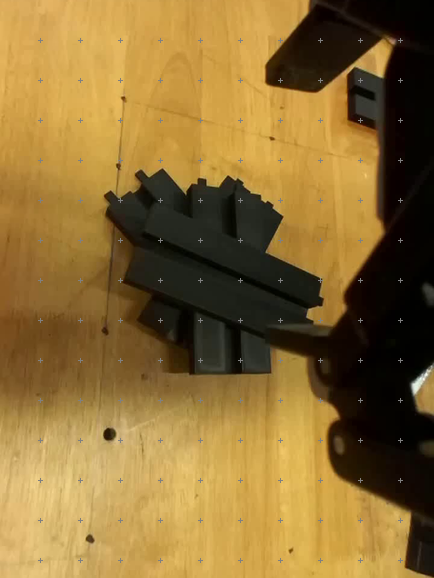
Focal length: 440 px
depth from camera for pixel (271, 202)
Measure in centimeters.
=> 44
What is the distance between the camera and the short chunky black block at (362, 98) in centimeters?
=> 51
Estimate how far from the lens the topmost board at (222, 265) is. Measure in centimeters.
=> 34
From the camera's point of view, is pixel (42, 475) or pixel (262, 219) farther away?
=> pixel (262, 219)
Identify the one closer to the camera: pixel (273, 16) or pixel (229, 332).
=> pixel (229, 332)
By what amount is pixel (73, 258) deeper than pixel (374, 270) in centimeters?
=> 26
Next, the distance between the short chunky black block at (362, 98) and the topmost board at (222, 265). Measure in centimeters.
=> 30
